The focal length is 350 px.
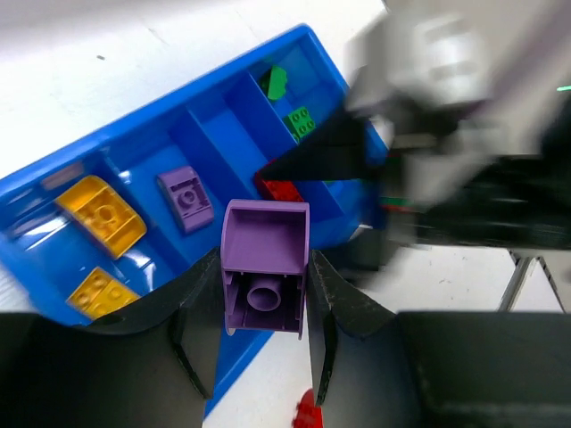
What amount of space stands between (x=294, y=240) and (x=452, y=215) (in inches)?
4.15

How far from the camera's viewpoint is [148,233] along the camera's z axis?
12.00 inches

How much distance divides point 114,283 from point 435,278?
0.47 metres

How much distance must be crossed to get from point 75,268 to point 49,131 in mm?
119

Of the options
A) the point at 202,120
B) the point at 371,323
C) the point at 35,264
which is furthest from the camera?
the point at 202,120

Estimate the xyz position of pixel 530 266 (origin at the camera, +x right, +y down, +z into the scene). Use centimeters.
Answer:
(54.2, 10.5, 74.6)

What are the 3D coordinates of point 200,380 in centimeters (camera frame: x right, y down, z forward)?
(-2.2, 4.5, 9.6)

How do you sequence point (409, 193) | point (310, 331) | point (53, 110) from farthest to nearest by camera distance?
point (53, 110), point (409, 193), point (310, 331)

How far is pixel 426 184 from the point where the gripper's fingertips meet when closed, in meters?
0.10

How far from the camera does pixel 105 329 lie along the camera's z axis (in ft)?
0.21

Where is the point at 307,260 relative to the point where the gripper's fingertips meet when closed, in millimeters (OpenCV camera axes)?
(16, -1, -19)

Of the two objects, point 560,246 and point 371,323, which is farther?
point 560,246

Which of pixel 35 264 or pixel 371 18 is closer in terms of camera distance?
pixel 35 264

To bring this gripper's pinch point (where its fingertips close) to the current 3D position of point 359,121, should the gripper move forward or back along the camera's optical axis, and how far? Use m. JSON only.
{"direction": "forward", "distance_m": 0.065}

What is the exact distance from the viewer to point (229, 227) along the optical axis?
13.6 centimetres

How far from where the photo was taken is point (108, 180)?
272 millimetres

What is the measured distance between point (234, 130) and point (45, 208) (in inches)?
7.92

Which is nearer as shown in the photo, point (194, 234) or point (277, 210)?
point (277, 210)

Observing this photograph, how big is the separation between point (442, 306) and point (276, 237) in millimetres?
509

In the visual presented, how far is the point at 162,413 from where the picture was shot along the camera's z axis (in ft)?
0.24

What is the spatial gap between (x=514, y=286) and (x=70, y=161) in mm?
794

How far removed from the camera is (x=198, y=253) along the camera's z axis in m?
0.34

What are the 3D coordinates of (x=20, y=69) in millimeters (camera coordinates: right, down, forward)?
(-216, -124, 290)

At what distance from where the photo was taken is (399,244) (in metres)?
0.19

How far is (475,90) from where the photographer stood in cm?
13.6

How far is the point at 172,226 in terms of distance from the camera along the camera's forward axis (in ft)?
1.09

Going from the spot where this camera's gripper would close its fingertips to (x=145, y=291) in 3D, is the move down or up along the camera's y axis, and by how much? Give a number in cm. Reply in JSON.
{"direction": "down", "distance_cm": 4.9}
